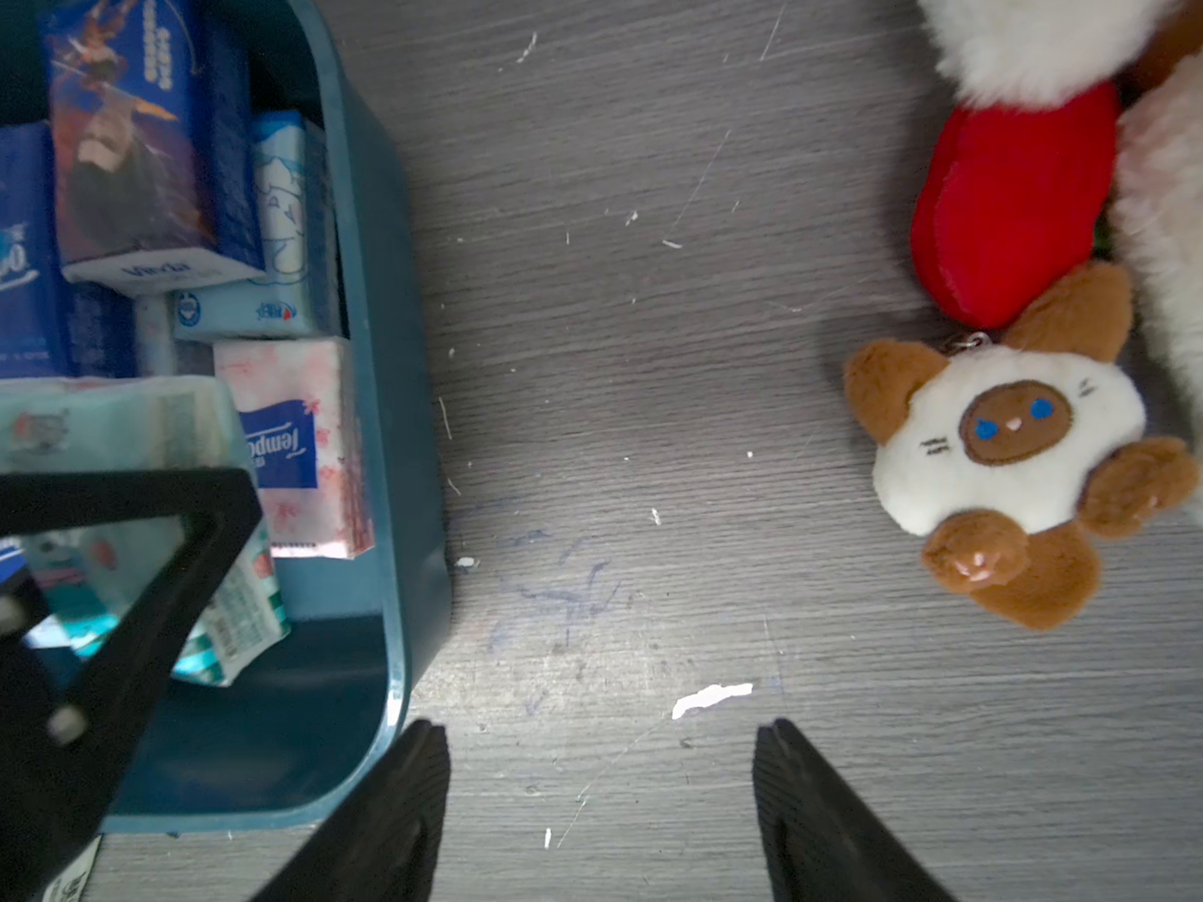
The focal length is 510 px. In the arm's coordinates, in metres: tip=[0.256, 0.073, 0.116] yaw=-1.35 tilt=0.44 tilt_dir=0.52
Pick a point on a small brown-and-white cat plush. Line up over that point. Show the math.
Small brown-and-white cat plush: pixel (1009, 446)
Spot straight below the gripper: (653, 576)
Error right in the picture: about 0.110 m
Error up in the picture: about 0.051 m
Picture right, in the arm's axes = (cos(yaw), sin(yaw)) = (cos(-1.35), sin(-1.35)) = (0.219, -0.976)
Picture up, in the arm's axes = (-sin(yaw), cos(yaw)) = (0.976, 0.219)
Move = error right * picture right + error up * picture up = 0.110 * (0.219, -0.976) + 0.051 * (0.976, 0.219) = (0.074, -0.096) m
Target = tip + move = (0.256, 0.073) + (0.074, -0.096) = (0.330, -0.023) m
Length of the move = sqrt(0.074^2 + (-0.096)^2) = 0.121 m
Lined up before moving (within 0.02 m)? 0.121 >= 0.02, so no
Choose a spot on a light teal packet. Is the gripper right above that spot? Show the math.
Light teal packet: pixel (110, 421)
Spot straight below the gripper: (653, 576)
Error right in the picture: about -0.130 m
Error up in the picture: about 0.057 m
Picture right, in the arm's axes = (cos(yaw), sin(yaw)) = (cos(-1.35), sin(-1.35)) = (0.219, -0.976)
Picture up, in the arm's axes = (-sin(yaw), cos(yaw)) = (0.976, 0.219)
Move = error right * picture right + error up * picture up = -0.130 * (0.219, -0.976) + 0.057 * (0.976, 0.219) = (0.027, 0.139) m
Target = tip + move = (0.256, 0.073) + (0.027, 0.139) = (0.283, 0.212) m
Length of the move = sqrt(0.027^2 + 0.139^2) = 0.142 m
Lined up (within 0.02 m)? 0.142 >= 0.02, so no
